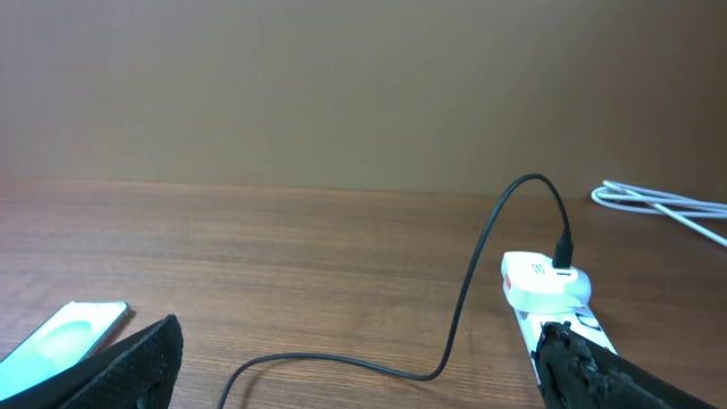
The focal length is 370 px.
Q: Does the end effector have to travel left to line up with the phone @ (x=69, y=336)?
A: Yep.
Q: Determine if the end effector, advanced 80 millimetres along its pointing direction, would still be short of the phone @ (x=69, y=336).
A: Yep.
